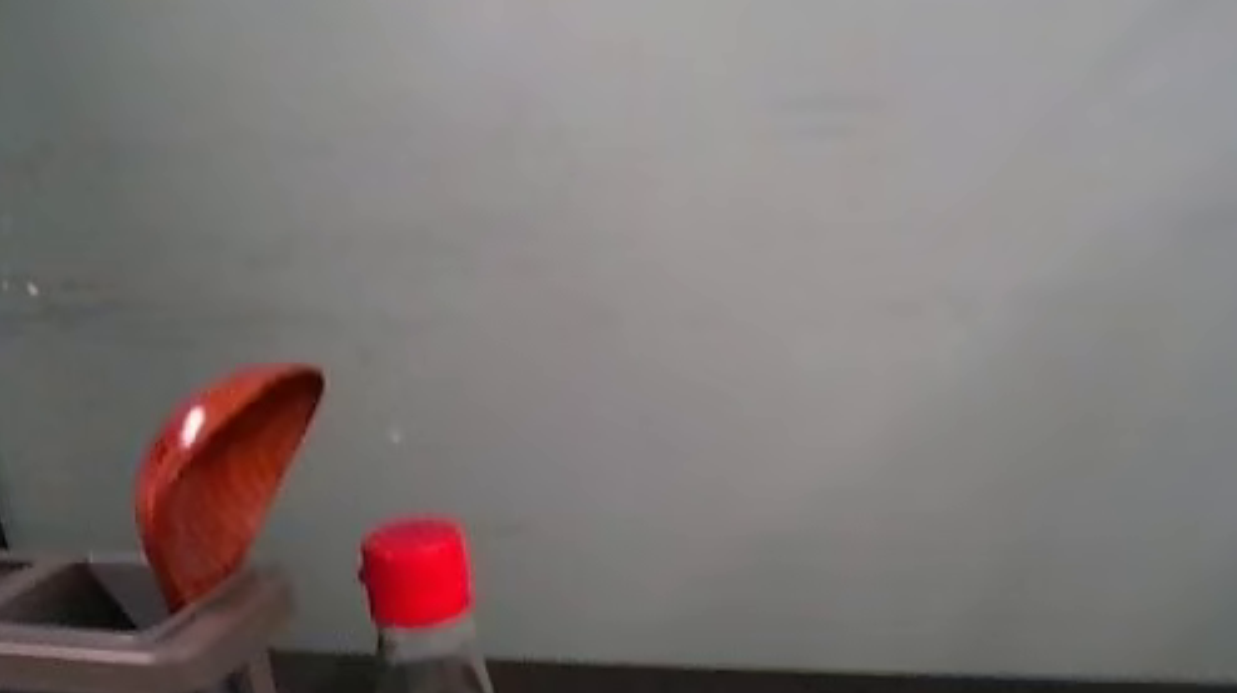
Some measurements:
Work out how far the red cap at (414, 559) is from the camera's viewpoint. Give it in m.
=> approx. 0.29 m
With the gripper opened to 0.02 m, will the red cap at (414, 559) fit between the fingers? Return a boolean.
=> false
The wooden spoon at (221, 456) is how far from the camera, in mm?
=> approx. 267 mm
